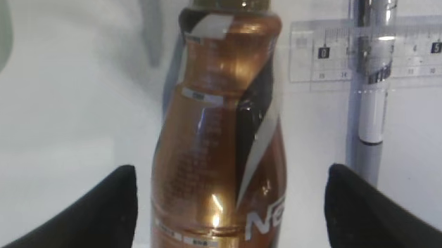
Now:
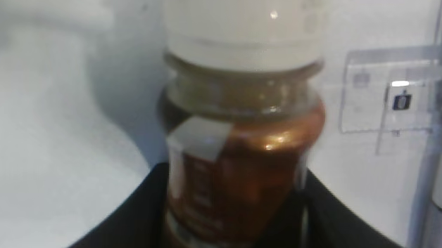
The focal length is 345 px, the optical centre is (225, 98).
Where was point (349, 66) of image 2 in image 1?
[292, 32]
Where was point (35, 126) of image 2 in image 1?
[78, 69]
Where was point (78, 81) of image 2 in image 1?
[110, 37]
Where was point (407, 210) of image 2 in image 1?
[342, 147]
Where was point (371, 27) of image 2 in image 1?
[306, 5]
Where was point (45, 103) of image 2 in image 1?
[86, 52]
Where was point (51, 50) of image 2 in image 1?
[94, 14]
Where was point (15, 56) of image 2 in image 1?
[70, 18]
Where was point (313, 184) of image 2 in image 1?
on the gripper
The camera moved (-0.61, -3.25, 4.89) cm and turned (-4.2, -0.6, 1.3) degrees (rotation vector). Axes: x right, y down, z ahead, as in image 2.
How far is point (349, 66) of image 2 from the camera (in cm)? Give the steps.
Match in image 1: (292, 32)
Lens distortion: small
With the camera's turn undone = (292, 32) rotated by (4.2, 0.6, -1.3) degrees = (295, 4)
Parallax in y = 4 − 66 = -62 px
Pixels from centre = 4 − 98 = -94 px
Depth = (focal length × move down − pixels from centre × move ahead) ÷ parallax = (345 × (-3.25) − (-94) × 4.89) ÷ (-62) = (-1121.25 − (-459.66)) ÷ (-62) = -661.59 ÷ (-62) = 10.7 cm
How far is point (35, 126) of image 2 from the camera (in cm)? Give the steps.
Match in image 1: (78, 69)
Lens distortion: small
With the camera's turn undone = (78, 69) rotated by (4.2, 0.6, -1.3) degrees = (80, 47)
Parallax in y = 47 − 126 = -79 px
Pixels from centre = 47 − 98 = -51 px
Depth = (focal length × move down − pixels from centre × move ahead) ÷ parallax = (345 × (-3.25) − (-51) × 4.89) ÷ (-79) = (-1121.25 − (-249.39)) ÷ (-79) = -871.86 ÷ (-79) = 11.0 cm
